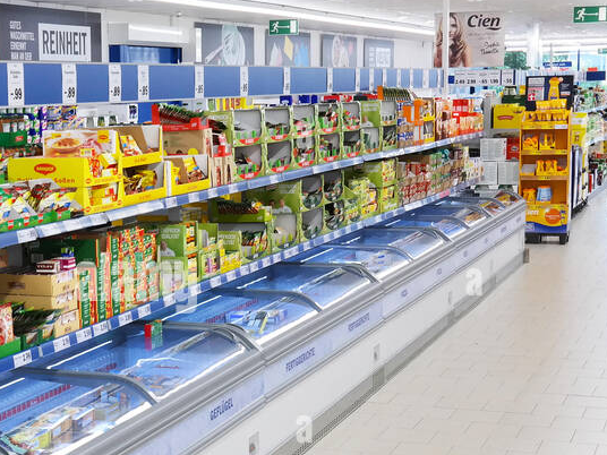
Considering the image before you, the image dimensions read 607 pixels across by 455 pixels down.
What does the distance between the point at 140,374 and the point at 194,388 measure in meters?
0.39

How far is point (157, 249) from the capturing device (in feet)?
20.0

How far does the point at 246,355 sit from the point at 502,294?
20.8 ft

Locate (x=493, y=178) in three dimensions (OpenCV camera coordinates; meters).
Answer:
(2.17, -0.55, 13.95)

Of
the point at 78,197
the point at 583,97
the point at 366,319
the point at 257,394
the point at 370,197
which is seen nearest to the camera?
the point at 78,197

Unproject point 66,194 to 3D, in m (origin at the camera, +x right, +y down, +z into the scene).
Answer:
(-1.03, -0.15, 4.96)

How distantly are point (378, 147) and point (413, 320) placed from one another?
1.46 meters

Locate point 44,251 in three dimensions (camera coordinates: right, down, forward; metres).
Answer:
(-1.17, 0.11, 5.15)

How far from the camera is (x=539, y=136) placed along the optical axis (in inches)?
613

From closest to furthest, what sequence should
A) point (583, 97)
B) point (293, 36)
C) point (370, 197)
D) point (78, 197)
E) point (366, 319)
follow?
1. point (78, 197)
2. point (366, 319)
3. point (370, 197)
4. point (583, 97)
5. point (293, 36)

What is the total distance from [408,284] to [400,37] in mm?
22970

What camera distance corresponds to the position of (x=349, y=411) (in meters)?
7.49

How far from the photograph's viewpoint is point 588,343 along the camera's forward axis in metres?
9.72

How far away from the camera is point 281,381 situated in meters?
6.38

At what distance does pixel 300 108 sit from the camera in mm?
8291

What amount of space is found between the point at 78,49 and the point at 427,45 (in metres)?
17.1

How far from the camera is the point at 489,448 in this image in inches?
269

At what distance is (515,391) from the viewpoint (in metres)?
8.17

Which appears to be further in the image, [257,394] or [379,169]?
[379,169]

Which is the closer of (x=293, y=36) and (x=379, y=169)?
(x=379, y=169)

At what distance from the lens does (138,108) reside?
6.88 meters

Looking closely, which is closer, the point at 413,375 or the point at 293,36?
the point at 413,375

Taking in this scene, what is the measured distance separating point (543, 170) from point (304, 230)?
8.24 meters
